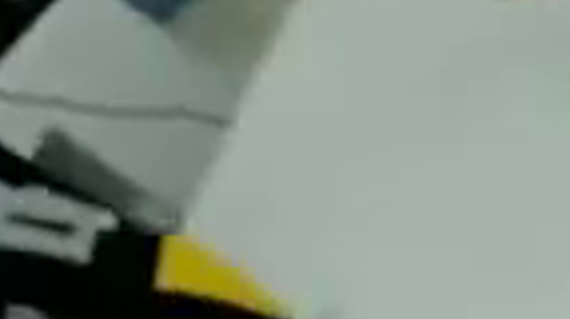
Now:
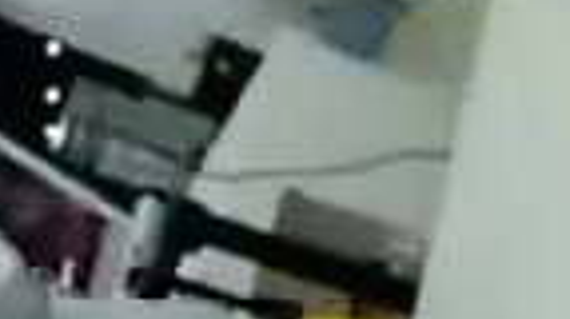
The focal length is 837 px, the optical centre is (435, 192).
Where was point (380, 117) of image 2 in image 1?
[162, 74]
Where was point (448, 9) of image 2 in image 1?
out of view
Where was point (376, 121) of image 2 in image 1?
[158, 77]
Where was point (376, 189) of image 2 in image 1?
[141, 141]
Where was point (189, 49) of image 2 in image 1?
out of view
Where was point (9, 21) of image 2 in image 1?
out of view
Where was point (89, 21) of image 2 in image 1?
out of view
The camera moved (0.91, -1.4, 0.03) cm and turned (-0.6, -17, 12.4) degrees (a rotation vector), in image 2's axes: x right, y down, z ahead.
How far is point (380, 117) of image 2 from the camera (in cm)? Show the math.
Match in image 1: (162, 74)
Lens distortion: too large to triangulate
Depth ~ 214.0 cm
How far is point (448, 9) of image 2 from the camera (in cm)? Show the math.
Match in image 1: out of view, so can't triangulate
Depth ~ 351.2 cm
